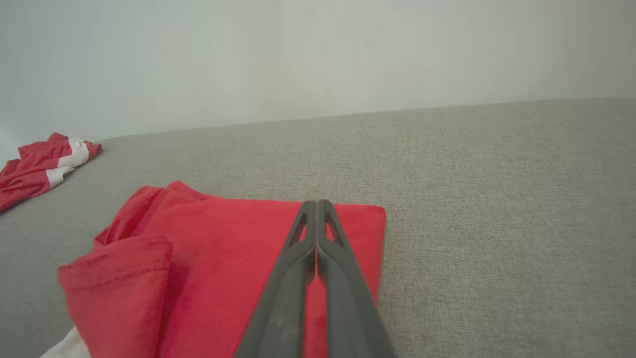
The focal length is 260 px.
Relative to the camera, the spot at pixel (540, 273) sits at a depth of 0.14 m.
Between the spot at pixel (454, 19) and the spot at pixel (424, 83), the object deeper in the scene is the spot at pixel (424, 83).
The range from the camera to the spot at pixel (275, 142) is 0.34 m.
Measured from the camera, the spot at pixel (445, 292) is 0.15 m away.
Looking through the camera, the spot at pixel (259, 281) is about 0.16 m away.
